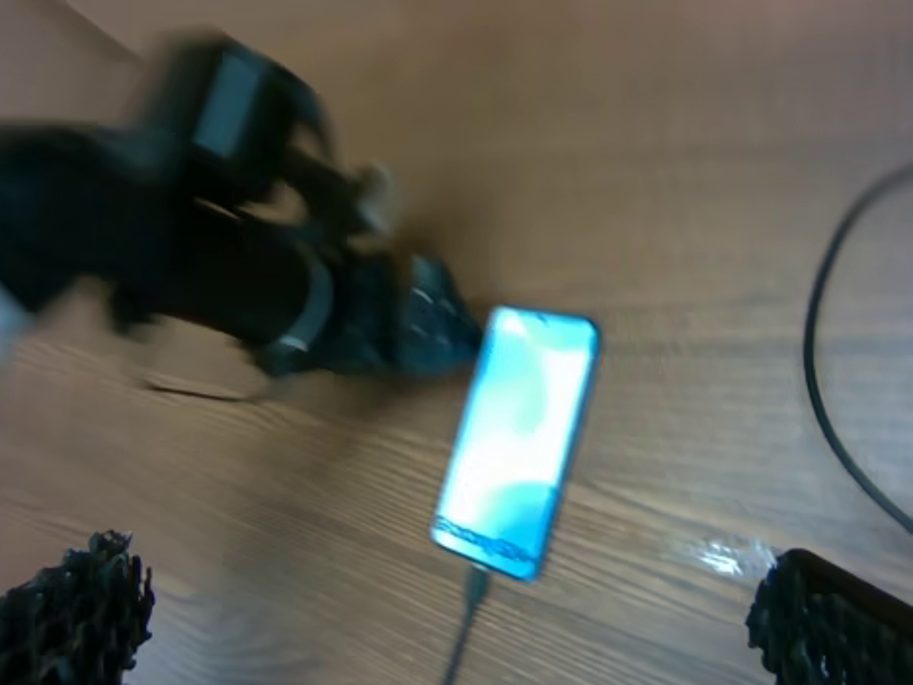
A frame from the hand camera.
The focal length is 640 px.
Input: Report the depth value at the phone near [539, 350]. Answer in m.
Output: 0.397
Input: The phone near [539, 350]: how long in m?
Output: 0.159
